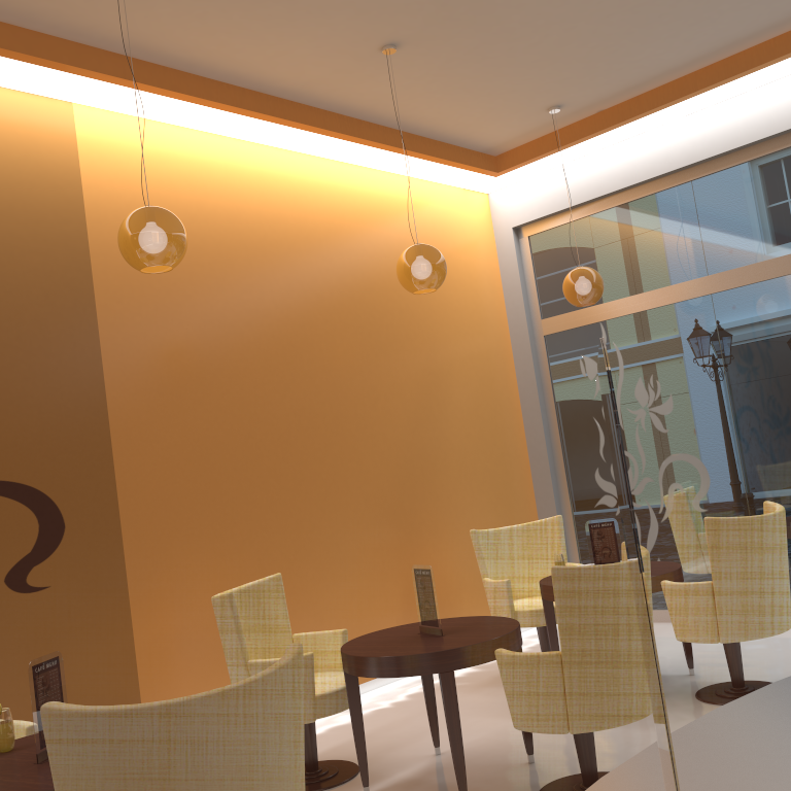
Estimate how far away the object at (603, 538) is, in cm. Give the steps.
Edge pixels: (603, 519), (603, 564)
Physical size: about 28.1 cm
Size in the image = 564 - 519 = 45 px
Focal length: about 910 px
Distance = focal length * physical size / size in the image = 910 * 28.1 / 45 = 568.2 cm
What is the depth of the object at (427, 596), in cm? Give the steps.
Edge pixels: (421, 566), (431, 635)
Physical size: about 33.7 cm
Size in the image = sqrt((431 - 421)^2 + (635 - 566)^2) = 70 px
Distance = focal length * physical size / size in the image = 910 * 33.7 / 70 = 438.1 cm
